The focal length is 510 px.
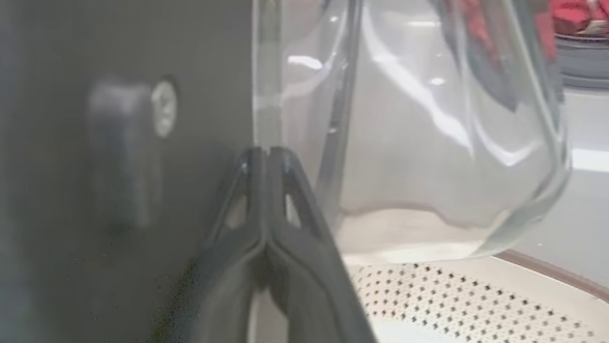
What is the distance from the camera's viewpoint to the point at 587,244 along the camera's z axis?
590 millimetres

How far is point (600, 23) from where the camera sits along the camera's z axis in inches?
20.63

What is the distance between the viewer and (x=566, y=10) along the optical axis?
534 millimetres

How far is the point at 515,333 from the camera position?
60.7 cm

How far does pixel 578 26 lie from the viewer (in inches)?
21.05

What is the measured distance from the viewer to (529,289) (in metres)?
0.57

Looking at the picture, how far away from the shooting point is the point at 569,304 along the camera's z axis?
1.811 feet

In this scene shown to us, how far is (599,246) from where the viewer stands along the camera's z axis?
58.5 centimetres
